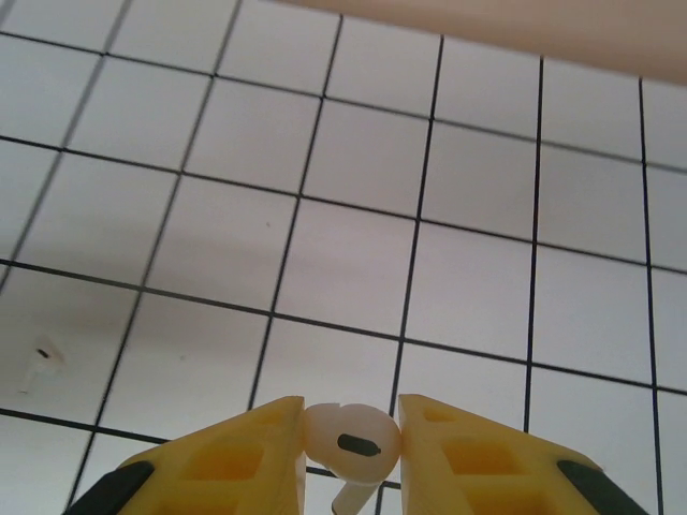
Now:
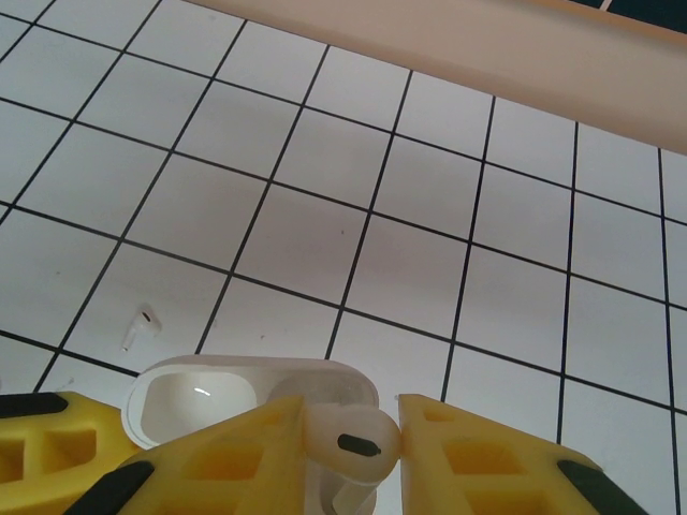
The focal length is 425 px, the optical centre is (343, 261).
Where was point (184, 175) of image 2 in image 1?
[78, 178]
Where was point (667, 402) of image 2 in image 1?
[648, 381]
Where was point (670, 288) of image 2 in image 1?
[652, 246]
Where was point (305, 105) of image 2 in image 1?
[216, 75]
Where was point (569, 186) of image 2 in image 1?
[534, 138]
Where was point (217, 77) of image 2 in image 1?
[108, 52]
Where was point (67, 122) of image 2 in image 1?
out of view
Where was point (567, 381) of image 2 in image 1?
[535, 371]
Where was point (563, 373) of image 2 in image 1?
[530, 363]
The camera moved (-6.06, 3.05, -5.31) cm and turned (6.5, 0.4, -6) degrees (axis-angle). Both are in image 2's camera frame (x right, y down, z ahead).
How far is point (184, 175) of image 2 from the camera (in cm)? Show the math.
In image 1: (78, 178)
Lens distortion: small
Without the rotation = (78, 178) rotated by (-6.5, -0.4, 6) degrees = (86, 200)
Shift in x = 86 - 184 = -98 px
Pixels from centre = 86 - 343 = -257 px
Depth = (focal length × move right - pixels from centre × move ahead) / shift = (425 × (-6.06) - (-257) × (-5.31)) / (-98) = (-2575.5 - 1364.67) / (-98) = -3940.17 / (-98) = 40.2 cm
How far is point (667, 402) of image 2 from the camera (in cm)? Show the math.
In image 1: (648, 381)
Lens distortion: small
Without the rotation = (648, 381) rotated by (-6.5, -0.4, 6) degrees = (640, 467)
Shift in y = 467 - 402 = 65 px
Pixels from centre = 467 - 261 = 206 px
Depth = (focal length × move down - pixels from centre × move ahead) / shift = (425 × 3.05 - 206 × (-5.31)) / 65 = (1296.25 - (-1093.86)) / 65 = 2390.11 / 65 = 36.8 cm
